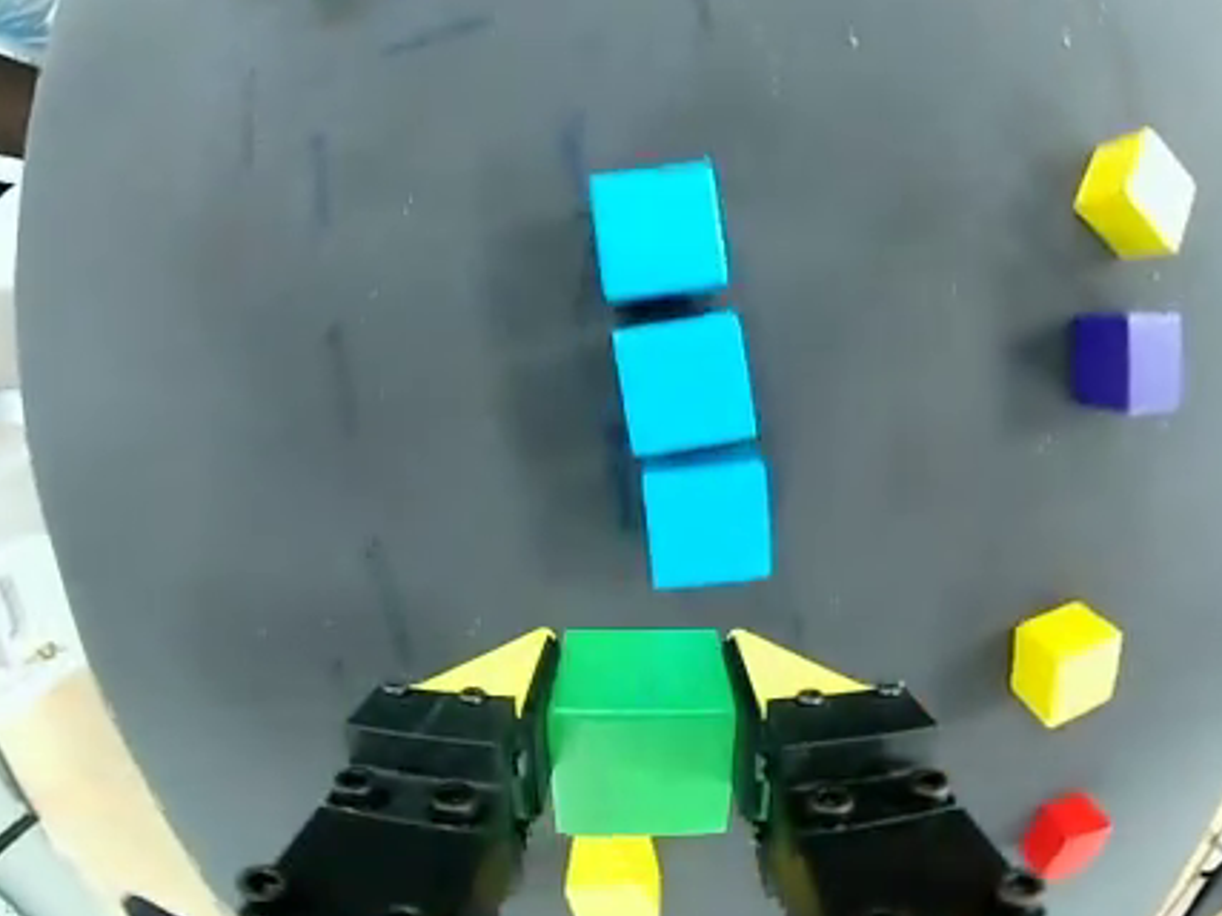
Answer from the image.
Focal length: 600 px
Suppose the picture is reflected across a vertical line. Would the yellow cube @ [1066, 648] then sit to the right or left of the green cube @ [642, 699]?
left

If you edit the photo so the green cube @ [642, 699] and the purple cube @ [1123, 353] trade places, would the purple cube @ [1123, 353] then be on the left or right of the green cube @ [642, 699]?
left

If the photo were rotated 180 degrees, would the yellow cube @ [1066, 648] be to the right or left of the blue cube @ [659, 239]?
left

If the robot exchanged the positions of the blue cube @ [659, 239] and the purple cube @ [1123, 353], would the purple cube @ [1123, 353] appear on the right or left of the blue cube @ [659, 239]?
left

